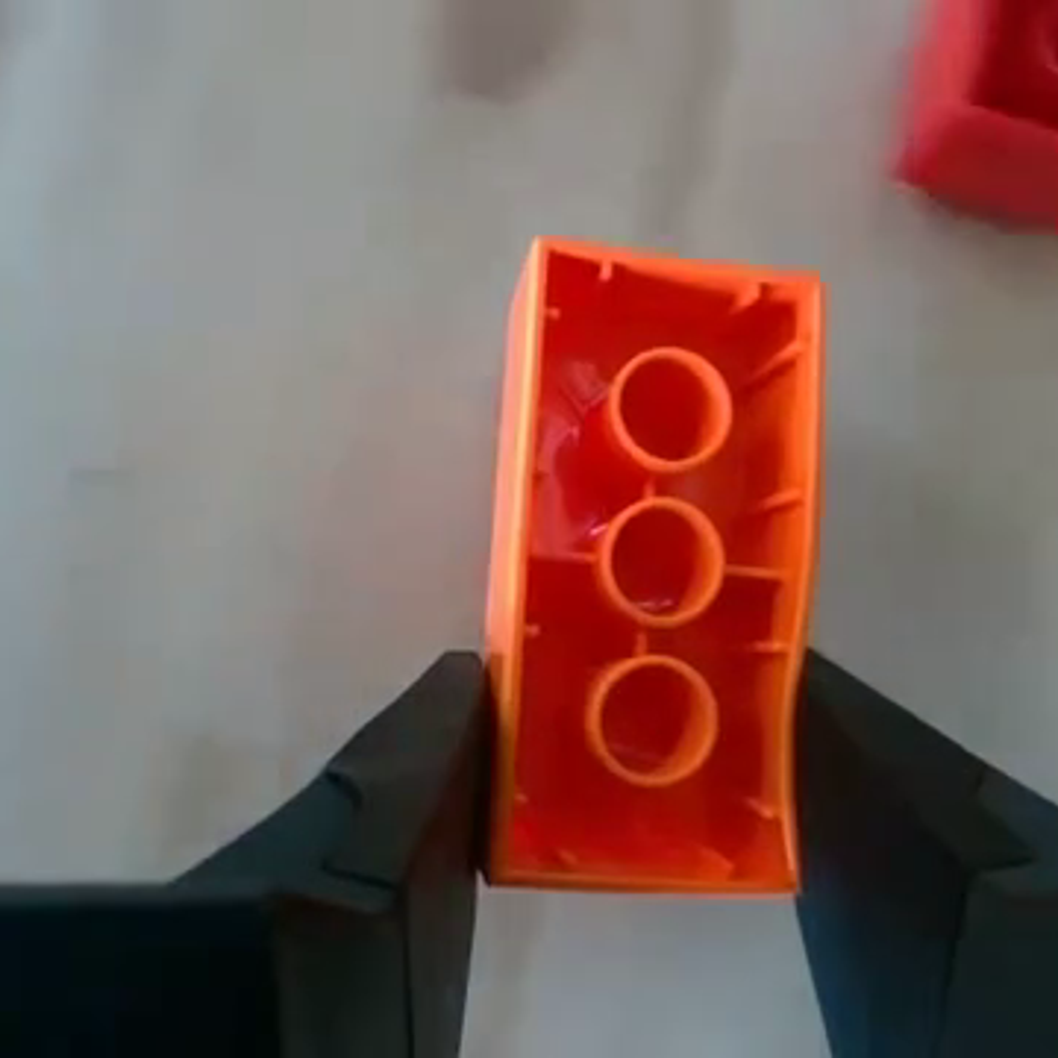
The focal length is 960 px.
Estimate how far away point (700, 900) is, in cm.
12.3
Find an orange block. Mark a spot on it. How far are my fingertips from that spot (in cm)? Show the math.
Where the fingertips would meet: pixel (632, 704), depth ≈ 11.0 cm
Orange block: pixel (650, 559), depth ≈ 9.8 cm
Forward = object depth - fingertip depth = 9.8 - 11.0 = -1.2 cm
Right of the fingertips ≈ 0.1 cm
Down from the fingertips ≈ -1.7 cm
Total distance = sqrt(forward^2 + right^2 + down^2) = sqrt((-1.2)^2 + 0.1^2 + (-1.7)^2) = 2.1 cm
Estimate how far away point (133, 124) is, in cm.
12.6
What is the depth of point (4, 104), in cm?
12.4
